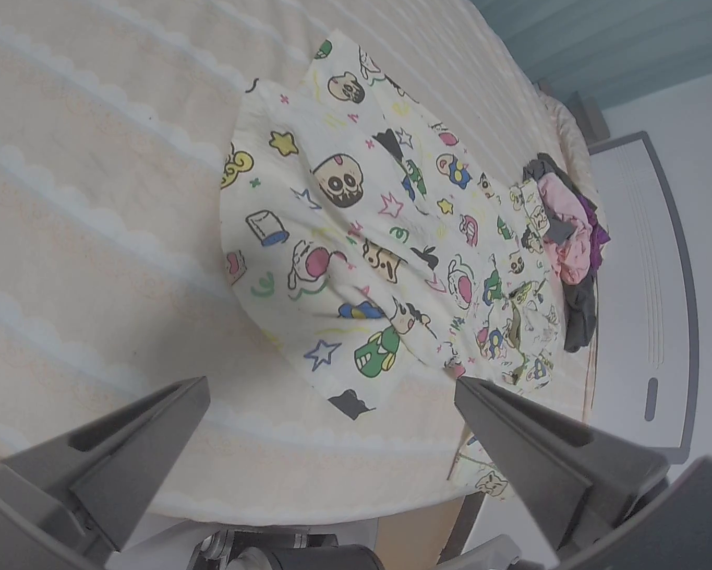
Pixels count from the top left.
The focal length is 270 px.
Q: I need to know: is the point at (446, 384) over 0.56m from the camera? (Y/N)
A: N
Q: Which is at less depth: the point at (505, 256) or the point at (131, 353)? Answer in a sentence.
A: Checking the point at (505, 256) against the point at (131, 353), the one with less depth is the point at (131, 353).
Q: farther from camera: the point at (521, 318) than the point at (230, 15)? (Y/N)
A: Y
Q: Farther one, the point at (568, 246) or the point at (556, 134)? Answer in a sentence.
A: Between the point at (568, 246) and the point at (556, 134), the more distant from the lens is the point at (556, 134).
